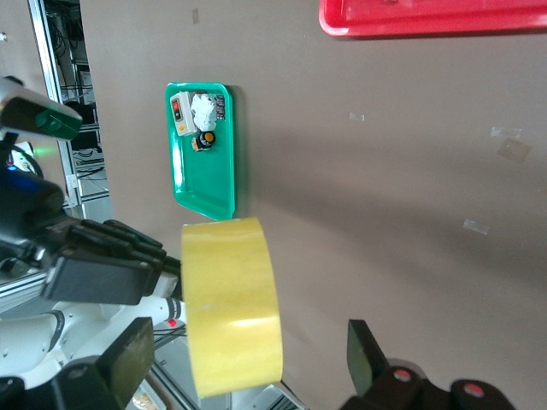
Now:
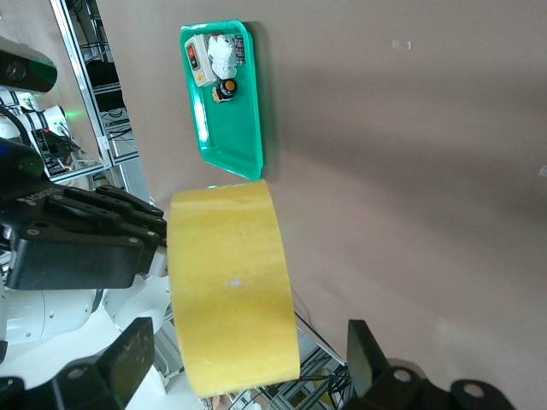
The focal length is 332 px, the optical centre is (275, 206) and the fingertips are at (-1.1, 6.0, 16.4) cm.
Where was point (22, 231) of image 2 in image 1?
[59, 252]
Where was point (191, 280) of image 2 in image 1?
[200, 290]
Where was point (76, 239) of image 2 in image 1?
[101, 260]
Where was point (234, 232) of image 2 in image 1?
[234, 255]
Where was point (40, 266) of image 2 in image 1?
[71, 281]
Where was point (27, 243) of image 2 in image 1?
[64, 261]
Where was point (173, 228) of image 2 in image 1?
[185, 251]
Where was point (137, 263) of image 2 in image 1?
[145, 283]
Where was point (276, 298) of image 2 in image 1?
[266, 305]
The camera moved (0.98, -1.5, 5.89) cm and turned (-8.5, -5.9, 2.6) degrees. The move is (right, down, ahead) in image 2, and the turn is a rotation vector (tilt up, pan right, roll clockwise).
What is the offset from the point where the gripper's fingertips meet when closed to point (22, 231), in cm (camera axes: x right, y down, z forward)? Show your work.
Same point in image 1: (59, 252)
Lens distortion: small
Corrected for the turn = (59, 252) rotated by (8.5, 5.9, -2.6) degrees = (108, 210)
Parallax in x = 108 - 22 = 86 px
Pixels from centre = 108 - 275 = -167 px
Depth = (focal length * move right - pixels from centre * move ahead) / parallax = (332 * 0.98 - (-167) * 5.89) / 86 = (325.36 - (-983.63)) / 86 = 1308.99 / 86 = 15.2 cm
Right of the camera = (x - centre x) * depth / focal length = (22 - 275) * 15.2 / 332 = -11.6 cm
Down from the camera = (y - centre y) * depth / focal length = (231 - 206) * 15.2 / 332 = 1.1 cm
Offset = (right, down, depth) - fingertips = (-11.6, 1.1, 15.2) - (-1.1, 6.0, 16.4) = (-10.5, -4.9, -1.2) cm
Between the fingers? no
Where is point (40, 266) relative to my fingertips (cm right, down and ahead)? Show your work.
Same point in image 1: (71, 281)
Lens distortion: small
Corrected for the turn = (71, 281) rotated by (8.5, 5.9, -2.6) degrees = (122, 236)
Parallax in x = 122 - 40 = 82 px
Pixels from centre = 122 - 275 = -153 px
Depth = (focal length * move right - pixels from centre * move ahead) / parallax = (332 * 0.98 - (-153) * 5.89) / 82 = (325.36 - (-901.17)) / 82 = 1226.53 / 82 = 15.0 cm
Right of the camera: about -10.8 cm
Down from the camera: about 2.8 cm
Offset = (right, down, depth) - fingertips = (-10.8, 2.8, 15.0) - (-1.1, 6.0, 16.4) = (-9.7, -3.2, -1.4) cm
Between the fingers? no
